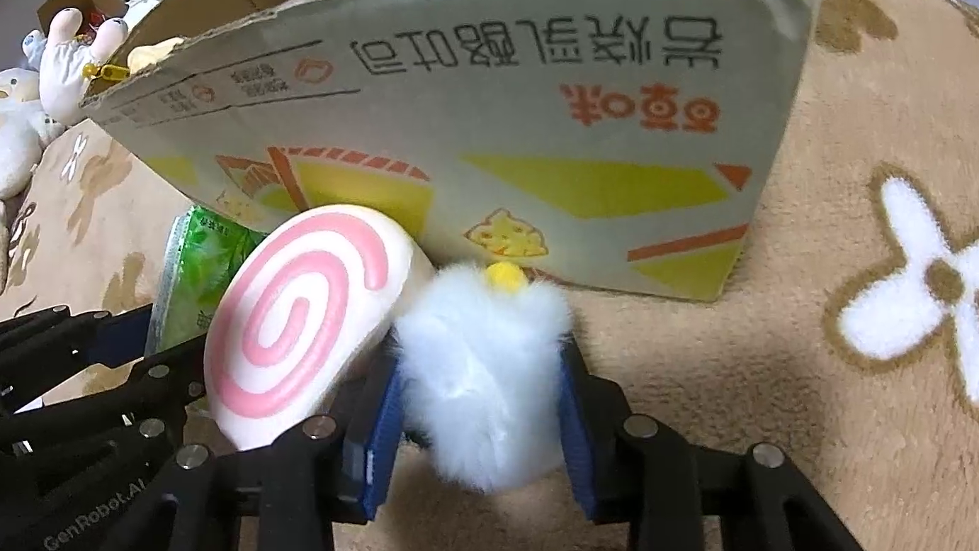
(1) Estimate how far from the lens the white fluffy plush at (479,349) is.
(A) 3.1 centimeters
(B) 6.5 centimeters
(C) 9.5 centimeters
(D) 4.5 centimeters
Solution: C
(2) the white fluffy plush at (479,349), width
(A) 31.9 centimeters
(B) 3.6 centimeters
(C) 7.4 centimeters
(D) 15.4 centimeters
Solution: B
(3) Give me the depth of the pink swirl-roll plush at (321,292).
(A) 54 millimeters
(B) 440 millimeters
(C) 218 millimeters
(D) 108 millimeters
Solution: D
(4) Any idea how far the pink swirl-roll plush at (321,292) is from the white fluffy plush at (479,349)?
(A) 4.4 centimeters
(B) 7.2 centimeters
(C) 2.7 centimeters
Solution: A
